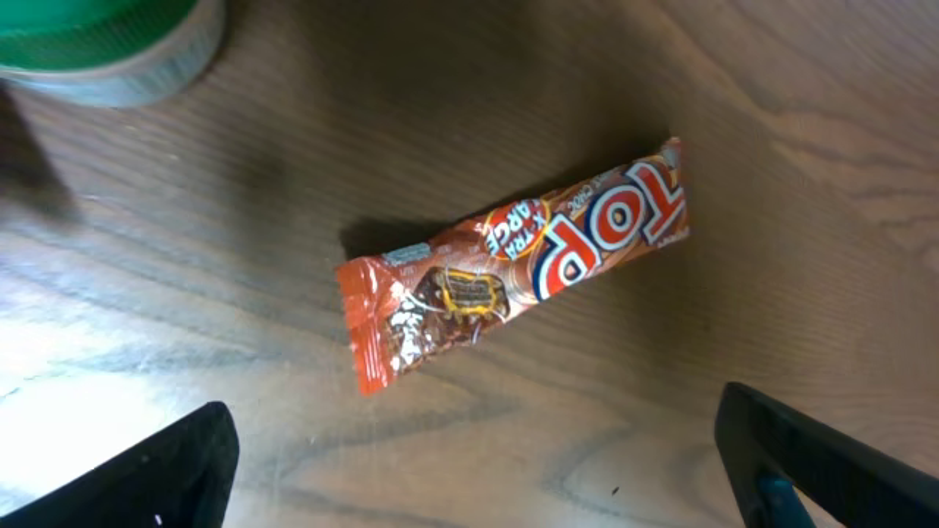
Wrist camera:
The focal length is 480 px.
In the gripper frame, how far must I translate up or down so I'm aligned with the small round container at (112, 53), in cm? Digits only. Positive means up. 7.0
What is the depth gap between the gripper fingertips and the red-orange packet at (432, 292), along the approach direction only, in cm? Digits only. 8.1
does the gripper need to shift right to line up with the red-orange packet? No.
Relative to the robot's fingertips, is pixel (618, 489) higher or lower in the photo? Lower.
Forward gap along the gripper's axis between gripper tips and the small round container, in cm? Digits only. 2.3
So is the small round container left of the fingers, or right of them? left
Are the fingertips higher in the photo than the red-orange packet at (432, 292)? No.
